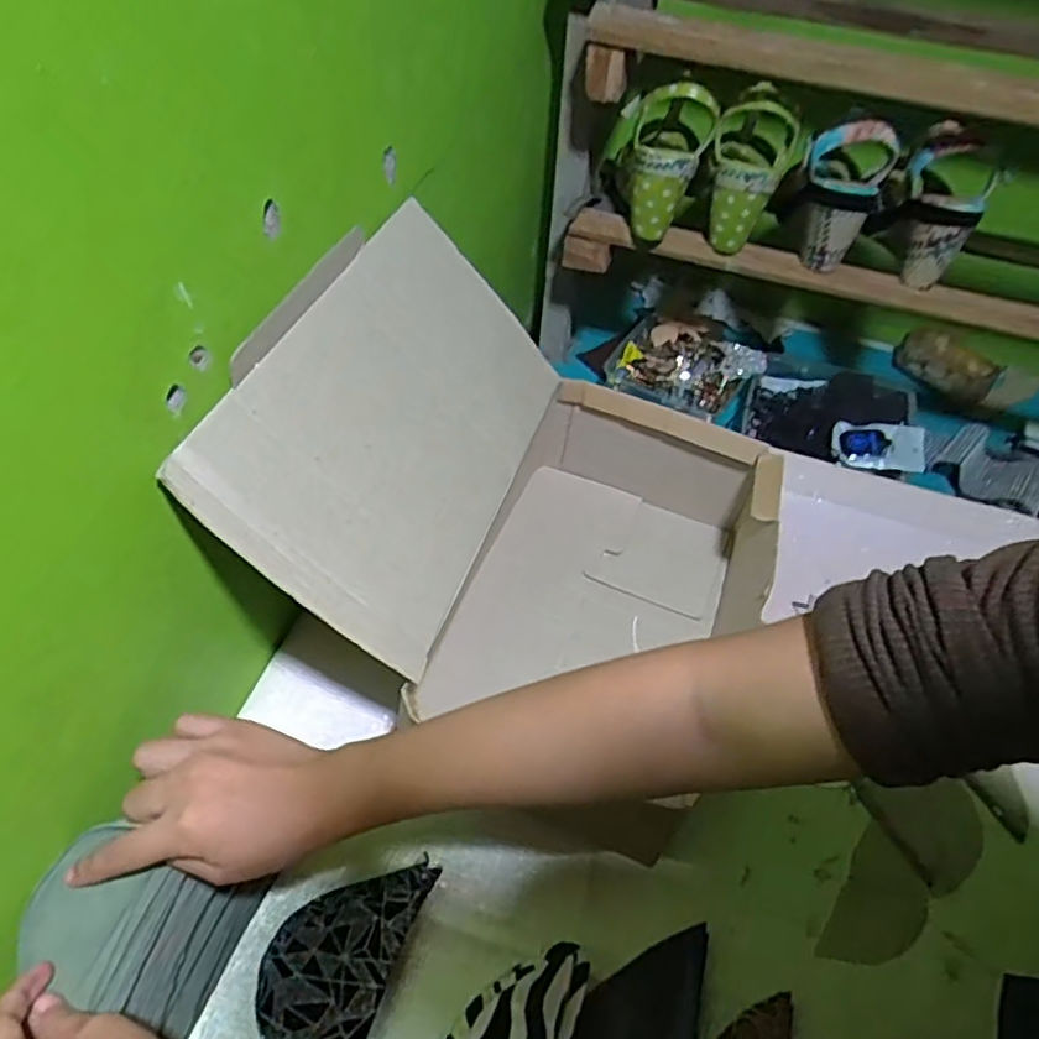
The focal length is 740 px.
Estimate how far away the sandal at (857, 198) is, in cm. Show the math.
Opposite edges: (871, 118), (805, 268)
Real size ≈ 16.5 cm
Size in pixels = √((871 - 805)² + (268 - 118)²) = 164 px
Distance = focal length × real size / size in pixels = 740 × 16.5 / 164 = 74.5 cm
